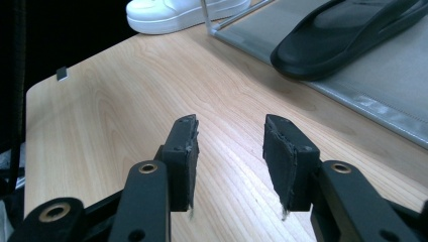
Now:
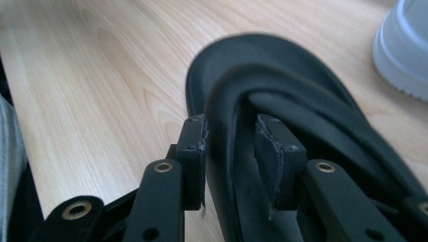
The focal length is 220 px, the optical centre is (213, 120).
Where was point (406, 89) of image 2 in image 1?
out of view
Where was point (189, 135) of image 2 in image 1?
on the gripper
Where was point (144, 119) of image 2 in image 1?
out of view
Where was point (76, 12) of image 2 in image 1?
[105, 132]
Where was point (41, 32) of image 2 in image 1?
[69, 150]
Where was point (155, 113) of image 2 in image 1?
out of view
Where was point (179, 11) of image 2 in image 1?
[205, 151]
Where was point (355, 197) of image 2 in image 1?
on the gripper
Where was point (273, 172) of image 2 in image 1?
on the gripper
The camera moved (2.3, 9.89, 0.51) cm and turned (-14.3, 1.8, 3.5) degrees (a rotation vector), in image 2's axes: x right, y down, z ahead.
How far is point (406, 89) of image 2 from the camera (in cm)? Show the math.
Same point in image 1: out of view, so can't triangulate
Depth ≈ 15.0 cm
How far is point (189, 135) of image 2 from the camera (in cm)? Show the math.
Same point in image 1: it moves with the camera, so can't triangulate
Depth ≈ 8.4 cm
